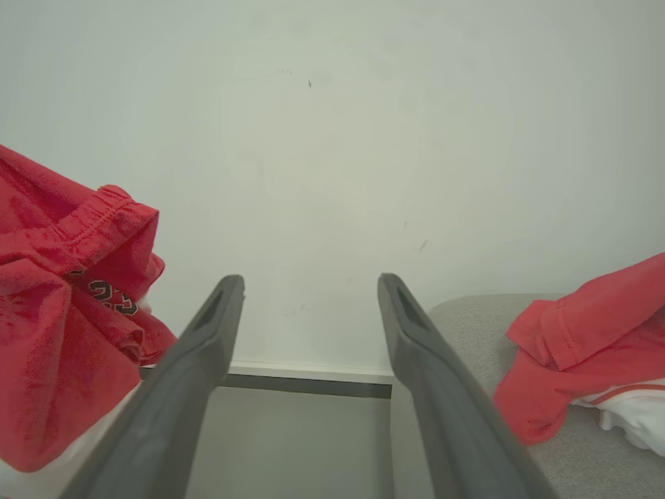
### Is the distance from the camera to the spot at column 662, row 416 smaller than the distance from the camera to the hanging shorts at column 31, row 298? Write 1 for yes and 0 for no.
0

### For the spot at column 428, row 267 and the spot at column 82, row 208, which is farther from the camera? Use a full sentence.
Of the spot at column 428, row 267 and the spot at column 82, row 208, the one farther from the camera is the spot at column 428, row 267.

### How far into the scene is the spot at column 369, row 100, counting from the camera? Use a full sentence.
The distance from the camera to the spot at column 369, row 100 is 49.2 cm.

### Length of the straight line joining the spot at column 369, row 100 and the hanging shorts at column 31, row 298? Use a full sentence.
The hanging shorts at column 31, row 298 lie at a distance from the spot at column 369, row 100 of about 45.7 cm.

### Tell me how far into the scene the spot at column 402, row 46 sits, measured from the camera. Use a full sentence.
The image puts the spot at column 402, row 46 at a depth of 46.4 cm.

